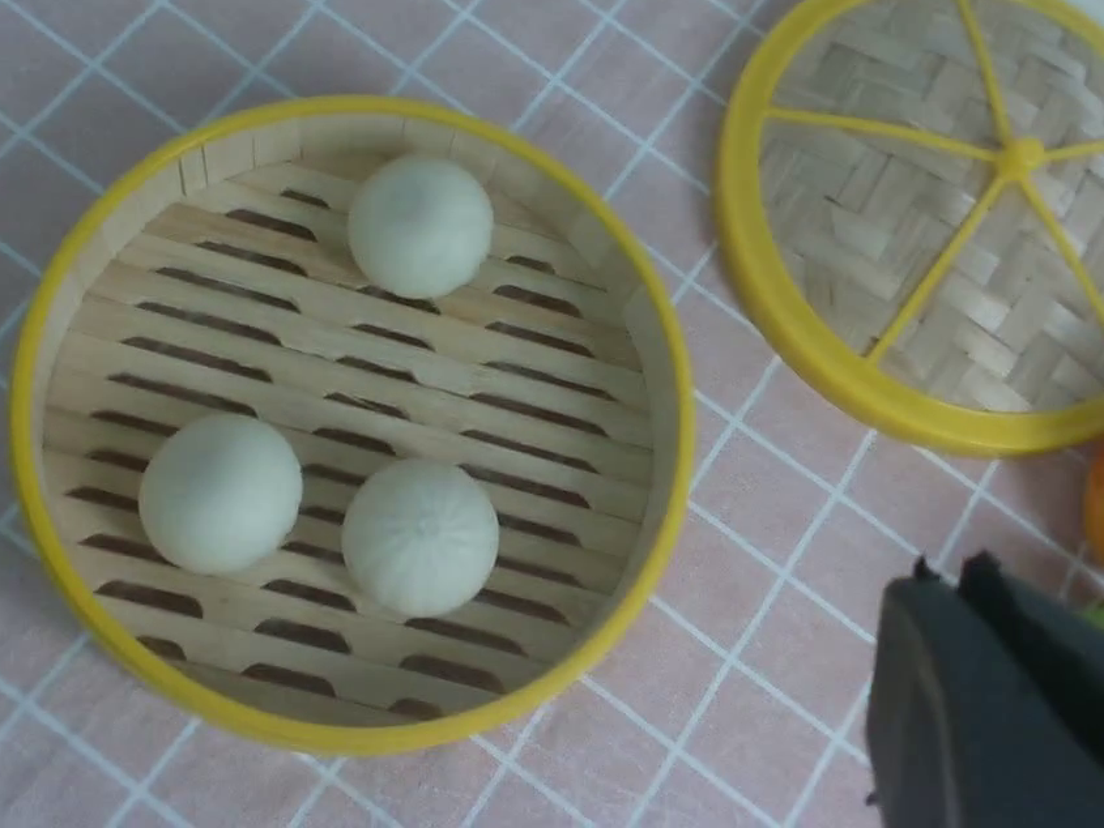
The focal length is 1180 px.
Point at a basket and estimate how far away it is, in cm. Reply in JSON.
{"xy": [54, 319], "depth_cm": 38.3}
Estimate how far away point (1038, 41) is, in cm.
50.8
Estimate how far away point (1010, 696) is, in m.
0.09
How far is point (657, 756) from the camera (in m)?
0.43
